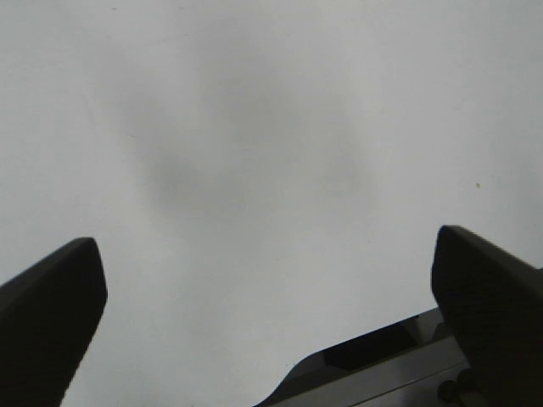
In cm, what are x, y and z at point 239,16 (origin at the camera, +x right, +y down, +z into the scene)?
(-2.3, -12.5, 31.3)

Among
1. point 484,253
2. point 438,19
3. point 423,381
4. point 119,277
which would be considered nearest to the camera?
point 484,253

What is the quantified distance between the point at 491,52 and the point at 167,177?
0.280 meters

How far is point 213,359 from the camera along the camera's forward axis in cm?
32.8

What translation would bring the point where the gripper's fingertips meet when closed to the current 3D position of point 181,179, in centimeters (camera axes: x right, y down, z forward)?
(-6.7, -3.6, 19.5)

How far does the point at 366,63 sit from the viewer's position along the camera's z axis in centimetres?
33.1

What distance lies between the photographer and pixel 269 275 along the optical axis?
33.1cm

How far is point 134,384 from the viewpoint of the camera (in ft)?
1.049

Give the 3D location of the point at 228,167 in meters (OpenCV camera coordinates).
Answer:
(-0.032, -0.013, 0.320)

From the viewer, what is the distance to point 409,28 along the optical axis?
1.101ft

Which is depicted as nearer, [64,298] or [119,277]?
[64,298]

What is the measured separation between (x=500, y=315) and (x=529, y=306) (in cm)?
1.1

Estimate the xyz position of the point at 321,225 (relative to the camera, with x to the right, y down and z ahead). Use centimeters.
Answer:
(4.1, 3.2, 33.5)

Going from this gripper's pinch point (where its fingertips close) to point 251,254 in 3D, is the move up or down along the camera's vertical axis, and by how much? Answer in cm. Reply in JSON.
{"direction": "down", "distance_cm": 2.3}

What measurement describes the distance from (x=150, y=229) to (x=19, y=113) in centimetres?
12.1

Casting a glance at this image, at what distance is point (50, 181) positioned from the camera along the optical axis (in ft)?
0.990

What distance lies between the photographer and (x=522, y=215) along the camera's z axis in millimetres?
360

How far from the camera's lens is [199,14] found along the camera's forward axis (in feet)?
1.014

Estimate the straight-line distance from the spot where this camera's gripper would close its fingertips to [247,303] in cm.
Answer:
21.8

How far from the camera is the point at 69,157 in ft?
0.993

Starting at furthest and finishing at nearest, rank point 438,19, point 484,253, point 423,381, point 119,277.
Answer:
1. point 423,381
2. point 438,19
3. point 119,277
4. point 484,253

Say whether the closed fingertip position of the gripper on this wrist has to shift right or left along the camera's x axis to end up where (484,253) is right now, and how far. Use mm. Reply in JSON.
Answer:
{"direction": "right", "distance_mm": 51}

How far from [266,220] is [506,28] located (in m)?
0.252

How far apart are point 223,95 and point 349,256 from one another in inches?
6.39

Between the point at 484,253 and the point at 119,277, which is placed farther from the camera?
the point at 119,277

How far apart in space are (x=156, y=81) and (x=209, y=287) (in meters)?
0.160

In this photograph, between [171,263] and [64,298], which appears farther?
[171,263]
